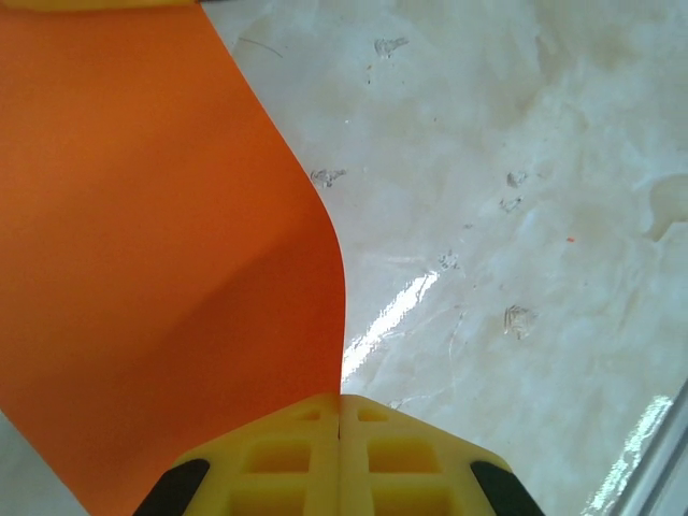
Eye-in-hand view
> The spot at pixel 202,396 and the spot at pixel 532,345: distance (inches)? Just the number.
5.1
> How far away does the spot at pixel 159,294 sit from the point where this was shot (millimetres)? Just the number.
116
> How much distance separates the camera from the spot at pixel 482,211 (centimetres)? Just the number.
16.2
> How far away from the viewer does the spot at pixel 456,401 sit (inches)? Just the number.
6.2
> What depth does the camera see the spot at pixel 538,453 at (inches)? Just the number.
6.8
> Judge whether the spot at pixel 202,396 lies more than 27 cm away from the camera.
no
